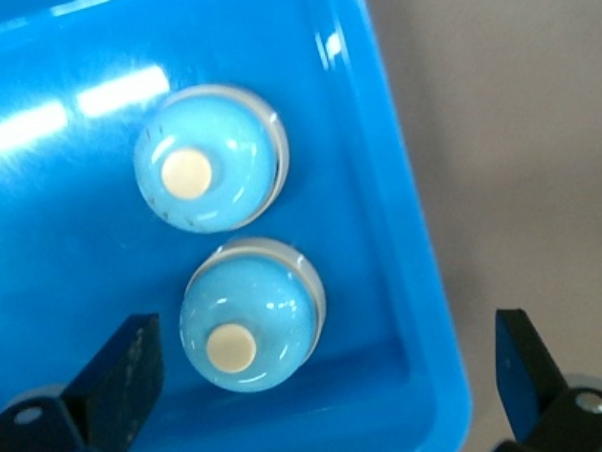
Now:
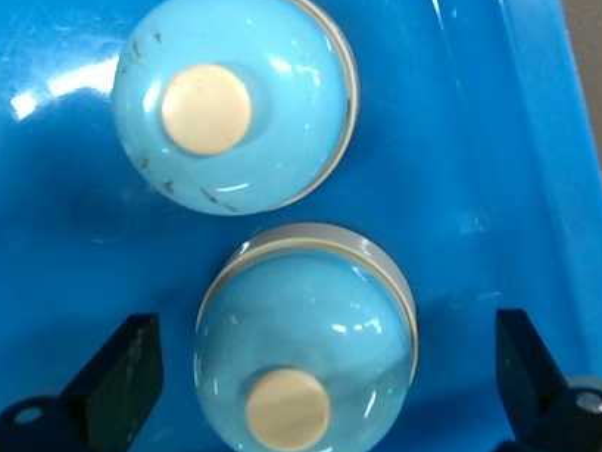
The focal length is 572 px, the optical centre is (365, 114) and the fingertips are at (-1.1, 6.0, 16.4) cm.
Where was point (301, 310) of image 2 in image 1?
[244, 291]
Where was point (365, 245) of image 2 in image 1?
[289, 251]
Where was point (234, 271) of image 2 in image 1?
[206, 267]
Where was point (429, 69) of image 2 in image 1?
[331, 140]
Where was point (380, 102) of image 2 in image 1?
[303, 161]
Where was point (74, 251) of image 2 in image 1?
[108, 252]
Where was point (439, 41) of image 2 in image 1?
[335, 125]
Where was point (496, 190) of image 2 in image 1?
[369, 217]
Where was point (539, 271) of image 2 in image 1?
[389, 269]
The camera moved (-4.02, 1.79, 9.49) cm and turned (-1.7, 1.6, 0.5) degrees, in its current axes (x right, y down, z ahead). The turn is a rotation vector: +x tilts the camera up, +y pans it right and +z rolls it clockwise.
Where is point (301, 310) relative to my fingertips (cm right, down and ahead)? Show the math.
In image 1: (244, 291)
Lens distortion: small
With the camera's turn undone = (244, 291) rotated by (1.7, -1.6, -0.5) degrees = (230, 275)
Disparity in x = 230 - 301 = -71 px
Pixels from centre = 230 - 365 = -135 px
Depth = (focal length × move right - pixels from centre × move ahead) / disparity = (572 × (-4.02) - (-135) × 9.49) / (-71) = (-2299.44 - (-1281.15)) / (-71) = -1018.29 / (-71) = 14.3 cm
Right of the camera = (x - centre x) × depth / focal length = (301 - 365) × 14.3 / 572 = -1.6 cm
Down from the camera = (y - centre y) × depth / focal length = (310 - 114) × 14.3 / 572 = 4.9 cm
From the fingertips = (right, down, depth) - fingertips = (-1.6, 4.9, 14.3) - (-1.1, 6.0, 16.4) = (-0.5, -1.1, -2.1) cm
Would closing now pinch that exact spot? maybe
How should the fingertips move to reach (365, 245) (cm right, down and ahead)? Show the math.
In image 1: (289, 251)
Lens distortion: small
With the camera's turn undone = (289, 251) rotated by (1.7, -1.6, -0.5) degrees = (274, 234)
Disparity in x = 274 - 365 = -91 px
Pixels from centre = 274 - 365 = -91 px
Depth = (focal length × move right - pixels from centre × move ahead) / disparity = (572 × (-4.02) - (-91) × 9.49) / (-91) = (-2299.44 - (-863.59)) / (-91) = -1435.85 / (-91) = 15.8 cm
Right of the camera = (x - centre x) × depth / focal length = (365 - 365) × 15.8 / 572 = 0.0 cm
Down from the camera = (y - centre y) × depth / focal length = (245 - 114) × 15.8 / 572 = 3.6 cm
From the fingertips = (right, down, depth) - fingertips = (0.0, 3.6, 15.8) - (-1.1, 6.0, 16.4) = (1.1, -2.4, -0.6) cm
Would closing now pinch that exact spot? no
